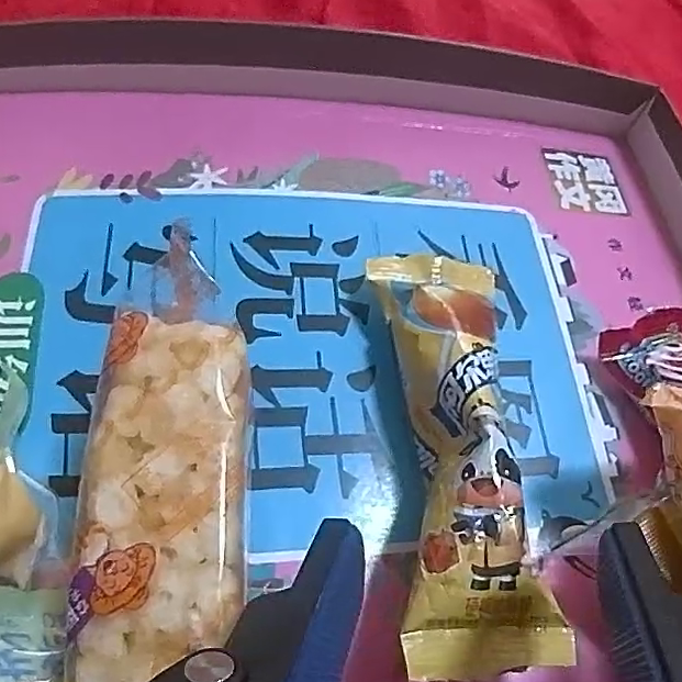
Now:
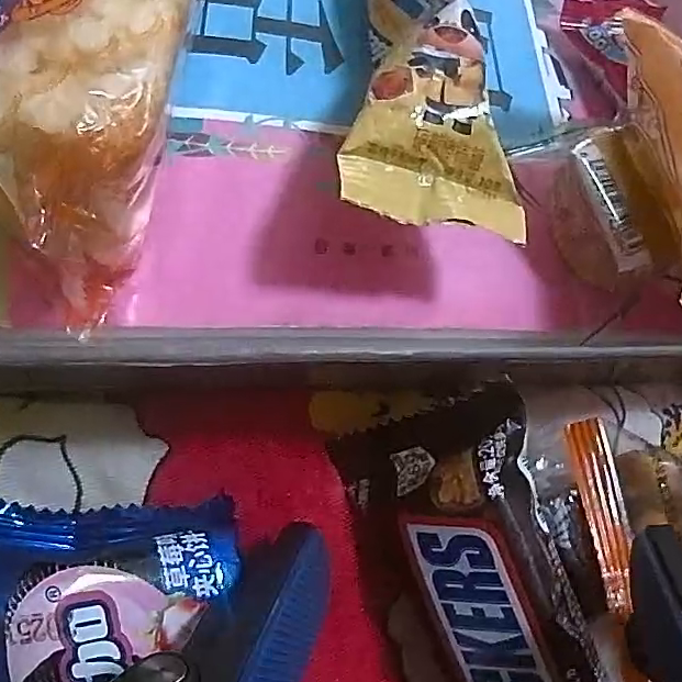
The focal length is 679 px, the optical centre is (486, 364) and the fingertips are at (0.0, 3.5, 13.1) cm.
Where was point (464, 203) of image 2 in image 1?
[517, 646]
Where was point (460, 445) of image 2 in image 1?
out of view
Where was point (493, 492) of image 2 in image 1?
out of view
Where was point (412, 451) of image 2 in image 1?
out of view
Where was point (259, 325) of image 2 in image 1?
out of view
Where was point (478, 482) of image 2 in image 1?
out of view
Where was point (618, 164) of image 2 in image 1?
[661, 534]
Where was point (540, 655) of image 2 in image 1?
out of view
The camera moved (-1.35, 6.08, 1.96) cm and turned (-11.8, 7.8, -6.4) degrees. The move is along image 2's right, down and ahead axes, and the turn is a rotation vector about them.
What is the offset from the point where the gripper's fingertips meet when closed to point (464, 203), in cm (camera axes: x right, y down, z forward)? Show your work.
In image 1: (517, 646)
Lens distortion: noticeable, but triangulation still works here
Without the rotation = (517, 646) rotated by (11.8, -7.8, 6.4) degrees = (403, 491)
Shift in y = 491 − 203 = 288 px
Pixels from centre = 491 − 364 = 127 px
Depth = (focal length × move down − pixels from centre × move ahead) / shift = (679 × 6.08 − 127 × 1.96) / 288 = (4128.32 − 248.92) / 288 = 3879.4 / 288 = 13.5 cm
Right of the camera = (x − centre x) × depth / focal length = (464 − 486) × 13.5 / 679 = -0.4 cm
Down from the camera = (y − centre y) × depth / focal length = (203 − 364) × 13.5 / 679 = -3.2 cm
From the fingertips = (right, down, depth) − fingertips = (-0.4, -3.2, 13.5) − (0.0, 3.5, 13.1) = (-0.4, -6.7, 0.4) cm
Between the fingers? no
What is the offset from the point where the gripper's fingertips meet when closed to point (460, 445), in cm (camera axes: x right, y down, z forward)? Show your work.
In image 1: out of view, so can't triangulate
Depth by eye ≈ 12.2 cm
Right of the camera = (x − centre x) × depth / focal length = (460 − 486) × 12.2 / 679 = -0.5 cm
Down from the camera = (y − centre y) × depth / focal length = (445 − 364) × 12.2 / 679 = 1.5 cm
From the fingertips = (right, down, depth) − fingertips = (-0.5, 1.5, 12.2) − (0.0, 3.5, 13.1) = (-0.5, -2.0, -0.9) cm
Between the fingers? no
